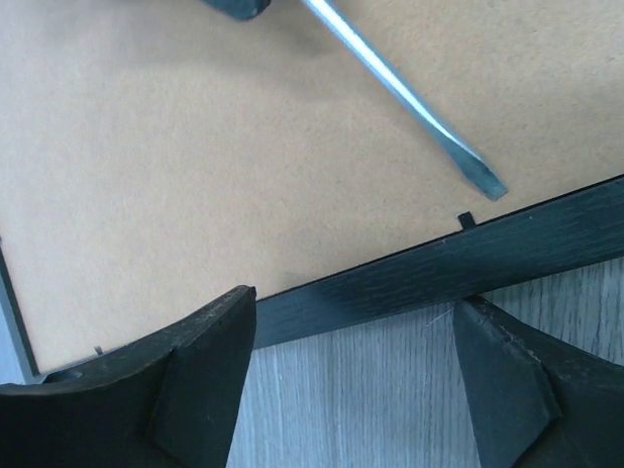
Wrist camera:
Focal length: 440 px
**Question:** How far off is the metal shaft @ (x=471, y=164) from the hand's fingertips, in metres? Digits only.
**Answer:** 0.059

